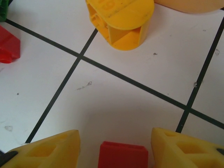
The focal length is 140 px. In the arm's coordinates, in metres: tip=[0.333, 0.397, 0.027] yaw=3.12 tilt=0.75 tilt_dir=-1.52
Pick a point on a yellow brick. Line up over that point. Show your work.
Yellow brick: at (120, 25)
Spot straight below the gripper: (115, 135)
Error right in the picture ≈ 0.006 m
Error up in the picture ≈ 0.072 m
Picture right, in the arm's axes = (cos(yaw), sin(yaw)) = (cos(3.12), sin(3.12)) = (-1.000, 0.022)
Picture up, in the arm's axes = (-sin(yaw), cos(yaw)) = (-0.022, -1.000)
Move = error right × picture right + error up × picture up = 0.006 × (-1.000, 0.022) + 0.072 × (-0.022, -1.000) = (-0.008, -0.072) m
Target = tip + move = (0.333, 0.397) + (-0.008, -0.072) = (0.325, 0.325) m
Length of the move = √((-0.008)² + (-0.072)²) = 0.072 m
Lined up before moving (within 0.02 m)? 0.072 ≥ 0.02, so no
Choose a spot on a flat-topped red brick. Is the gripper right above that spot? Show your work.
Flat-topped red brick: at (122, 154)
Spot straight below the gripper: (115, 135)
Error right in the picture ≈ 0.005 m
Error up in the picture ≈ -0.011 m
Picture right, in the arm's axes = (cos(yaw), sin(yaw)) = (cos(3.12), sin(3.12)) = (-1.000, 0.022)
Picture up, in the arm's axes = (-sin(yaw), cos(yaw)) = (-0.022, -1.000)
Move = error right × picture right + error up × picture up = 0.005 × (-1.000, 0.022) + (-0.011) × (-0.022, -1.000) = (-0.005, 0.011) m
Target = tip + move = (0.333, 0.397) + (-0.005, 0.011) = (0.328, 0.408) m
Length of the move = √((-0.005)² + 0.011²) = 0.012 m
Lined up (within 0.02 m)? 0.012 < 0.02, so yes
